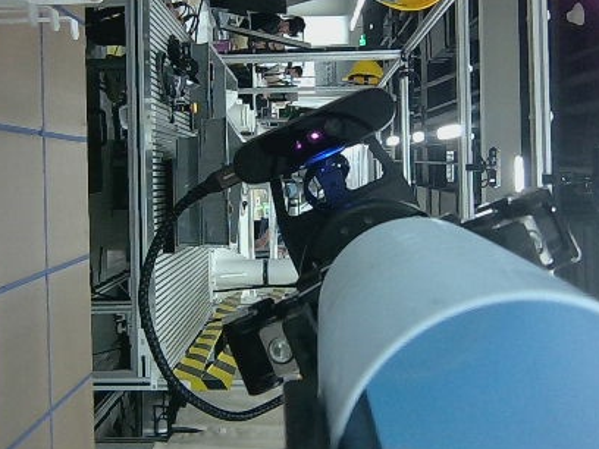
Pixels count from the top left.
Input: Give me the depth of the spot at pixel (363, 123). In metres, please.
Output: 0.338
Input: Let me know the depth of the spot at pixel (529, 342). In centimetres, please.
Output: 18.3
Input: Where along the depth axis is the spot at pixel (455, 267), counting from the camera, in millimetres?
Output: 154
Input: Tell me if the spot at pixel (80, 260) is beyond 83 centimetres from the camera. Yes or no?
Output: Yes.
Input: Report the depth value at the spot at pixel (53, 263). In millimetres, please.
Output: 1199
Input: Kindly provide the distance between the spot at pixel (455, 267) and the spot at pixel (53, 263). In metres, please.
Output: 1.148
